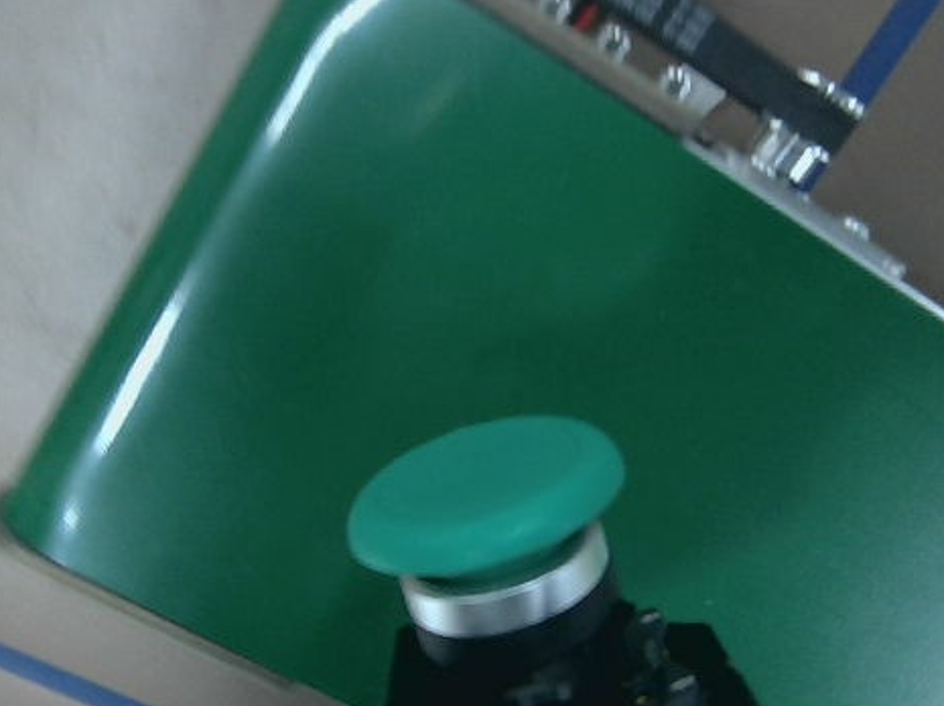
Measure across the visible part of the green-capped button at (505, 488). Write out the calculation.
Physical size ≈ 4.5 cm
Edge pixels: (354, 551), (613, 445)
Size in the image = √((613 - 354)² + (551 - 445)²) = 280 px
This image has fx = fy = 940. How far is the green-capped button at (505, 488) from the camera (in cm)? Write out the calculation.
Distance = focal length × physical size / size in the image = 940 × 4.5 / 280 = 15.1 cm
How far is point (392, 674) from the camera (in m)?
0.140
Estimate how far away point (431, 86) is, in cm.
17.6
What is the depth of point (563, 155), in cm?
18.1
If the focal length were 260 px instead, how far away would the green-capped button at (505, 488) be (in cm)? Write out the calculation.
Distance = focal length × physical size / size in the image = 260 × 4.5 / 280 = 4.2 cm
